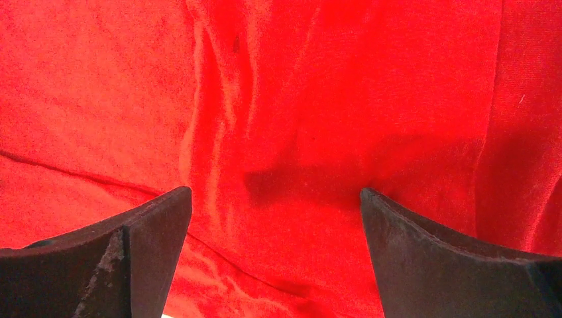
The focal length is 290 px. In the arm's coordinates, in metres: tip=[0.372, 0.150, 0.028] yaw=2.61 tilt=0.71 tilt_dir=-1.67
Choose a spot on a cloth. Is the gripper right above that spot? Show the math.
Cloth: at (278, 104)
Where the gripper would land: (284, 185)
Error right in the picture ≈ -0.002 m
Error up in the picture ≈ 0.045 m
Picture right, in the arm's axes = (cos(yaw), sin(yaw)) = (cos(2.61), sin(2.61)) = (-0.862, 0.507)
Picture up, in the arm's axes = (-sin(yaw), cos(yaw)) = (-0.507, -0.862)
Move = error right · picture right + error up · picture up = -0.002 · (-0.862, 0.507) + 0.045 · (-0.507, -0.862) = (-0.021, -0.040) m
New position = tip + move = (0.372, 0.150) + (-0.021, -0.040) = (0.351, 0.110) m
Length of the move = √((-0.021)² + (-0.040)²) = 0.045 m
Lined up (within 0.02 m)? 0.045 ≥ 0.02, so no
